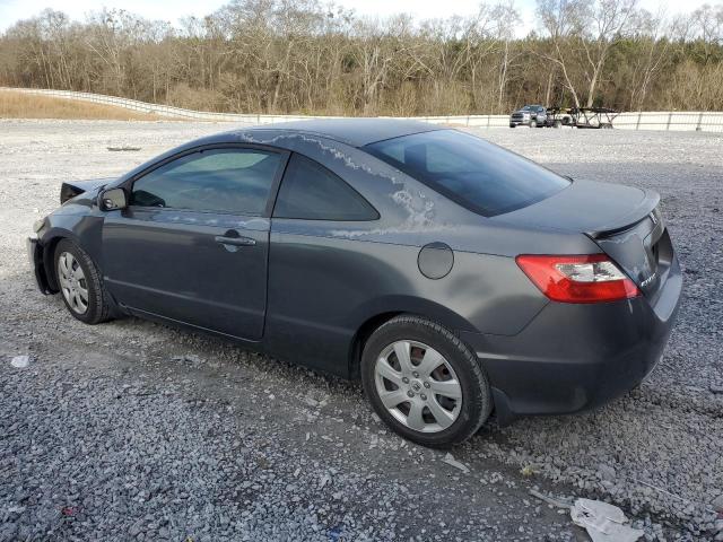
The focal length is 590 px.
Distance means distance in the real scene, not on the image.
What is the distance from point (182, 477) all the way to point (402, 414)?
1140 millimetres

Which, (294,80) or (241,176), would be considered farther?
(294,80)

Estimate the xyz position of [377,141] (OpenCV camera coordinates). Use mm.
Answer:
(93, -736, 3371)

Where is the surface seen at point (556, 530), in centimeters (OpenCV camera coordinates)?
(82, 109, 250)

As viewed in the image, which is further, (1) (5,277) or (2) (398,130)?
(1) (5,277)

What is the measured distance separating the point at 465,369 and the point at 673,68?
65.6 m

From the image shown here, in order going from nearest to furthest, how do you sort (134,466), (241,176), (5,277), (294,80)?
(134,466) < (241,176) < (5,277) < (294,80)

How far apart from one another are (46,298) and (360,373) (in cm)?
352

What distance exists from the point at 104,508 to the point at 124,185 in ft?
7.72

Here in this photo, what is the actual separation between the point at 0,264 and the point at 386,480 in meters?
5.53

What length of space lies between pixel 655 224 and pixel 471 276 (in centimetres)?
119

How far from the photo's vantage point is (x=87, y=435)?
3.22 meters

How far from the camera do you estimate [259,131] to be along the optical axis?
3.69 metres

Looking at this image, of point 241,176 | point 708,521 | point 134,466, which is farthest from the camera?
point 241,176

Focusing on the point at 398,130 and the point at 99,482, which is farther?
the point at 398,130

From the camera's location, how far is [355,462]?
9.78 ft

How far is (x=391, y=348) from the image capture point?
119 inches

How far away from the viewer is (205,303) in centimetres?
373

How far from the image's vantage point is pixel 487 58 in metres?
65.9

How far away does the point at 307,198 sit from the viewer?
10.8 ft

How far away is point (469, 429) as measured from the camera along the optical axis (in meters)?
2.90

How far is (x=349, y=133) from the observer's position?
3463 millimetres

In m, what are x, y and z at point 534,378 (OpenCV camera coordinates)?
(0.78, 0.49, 2.68)
